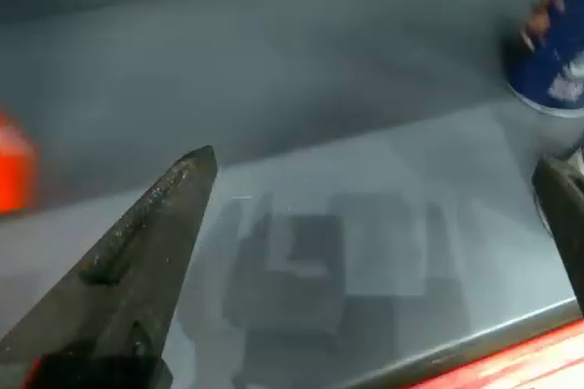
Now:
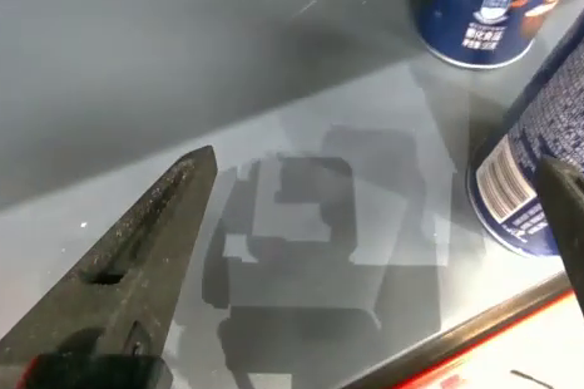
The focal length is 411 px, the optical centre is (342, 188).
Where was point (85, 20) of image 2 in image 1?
[247, 44]
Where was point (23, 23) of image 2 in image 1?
[199, 41]
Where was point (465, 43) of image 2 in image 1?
[549, 91]
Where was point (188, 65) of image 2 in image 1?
[327, 85]
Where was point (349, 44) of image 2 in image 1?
[452, 84]
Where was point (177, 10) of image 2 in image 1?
[317, 44]
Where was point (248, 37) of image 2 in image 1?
[373, 69]
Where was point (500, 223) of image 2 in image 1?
hidden
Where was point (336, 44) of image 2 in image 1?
[442, 82]
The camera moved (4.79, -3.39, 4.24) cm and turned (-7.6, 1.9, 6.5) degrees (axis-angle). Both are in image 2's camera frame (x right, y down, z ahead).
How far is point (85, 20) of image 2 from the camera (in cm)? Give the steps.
In image 1: (247, 44)
Lens distortion: small
Corrected for the turn = (247, 44) rotated by (7.6, -1.9, -6.5) degrees = (207, -9)
Disparity in x = 207 - 85 = 122 px
Pixels from centre = 207 - 342 = -135 px
Depth = (focal length * move right - pixels from centre * move ahead) / disparity = (411 * 4.79 - (-135) * 4.24) / 122 = (1968.69 - (-572.4)) / 122 = 2541.09 / 122 = 20.8 cm
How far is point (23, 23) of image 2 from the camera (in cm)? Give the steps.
In image 1: (199, 41)
Lens distortion: small
Corrected for the turn = (199, 41) rotated by (7.6, -1.9, -6.5) degrees = (155, -7)
Disparity in x = 155 - 23 = 132 px
Pixels from centre = 155 - 342 = -187 px
Depth = (focal length * move right - pixels from centre * move ahead) / disparity = (411 * 4.79 - (-187) * 4.24) / 132 = (1968.69 - (-792.88)) / 132 = 2761.57 / 132 = 20.9 cm
